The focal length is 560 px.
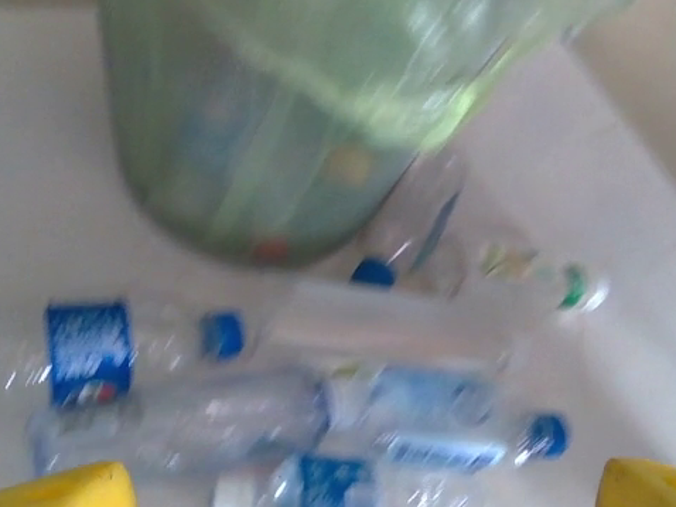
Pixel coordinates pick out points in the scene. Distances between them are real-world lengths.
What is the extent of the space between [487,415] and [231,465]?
0.536ft

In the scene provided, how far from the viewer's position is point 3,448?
1.019 ft

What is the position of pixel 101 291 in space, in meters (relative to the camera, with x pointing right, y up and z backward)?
(-0.159, -0.025, -0.376)

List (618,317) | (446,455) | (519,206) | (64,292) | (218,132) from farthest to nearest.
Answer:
(519,206)
(618,317)
(64,292)
(446,455)
(218,132)

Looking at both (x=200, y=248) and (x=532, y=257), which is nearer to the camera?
(x=200, y=248)

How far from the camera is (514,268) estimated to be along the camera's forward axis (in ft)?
1.386

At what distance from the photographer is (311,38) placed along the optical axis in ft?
0.736

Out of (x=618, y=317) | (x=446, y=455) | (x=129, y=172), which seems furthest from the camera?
(x=618, y=317)

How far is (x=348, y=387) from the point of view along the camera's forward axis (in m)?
0.346

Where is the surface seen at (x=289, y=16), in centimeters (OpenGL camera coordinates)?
(-1.9, 9.1, -21.9)

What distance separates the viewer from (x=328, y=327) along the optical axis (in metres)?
0.364

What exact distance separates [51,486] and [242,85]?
8.34 inches

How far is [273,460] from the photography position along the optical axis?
12.41 inches

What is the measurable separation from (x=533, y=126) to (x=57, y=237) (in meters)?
0.504

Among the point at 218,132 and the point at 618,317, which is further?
the point at 618,317

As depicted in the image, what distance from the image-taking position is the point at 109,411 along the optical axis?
0.290 metres

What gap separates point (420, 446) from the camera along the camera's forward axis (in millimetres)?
330

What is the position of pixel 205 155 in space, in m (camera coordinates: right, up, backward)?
(-0.074, 0.055, -0.319)

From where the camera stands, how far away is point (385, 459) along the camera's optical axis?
1.070 feet

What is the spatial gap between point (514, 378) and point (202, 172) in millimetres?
289

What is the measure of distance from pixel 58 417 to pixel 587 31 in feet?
2.807

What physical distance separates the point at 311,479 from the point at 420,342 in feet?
0.408

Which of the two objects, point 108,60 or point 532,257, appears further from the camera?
point 532,257
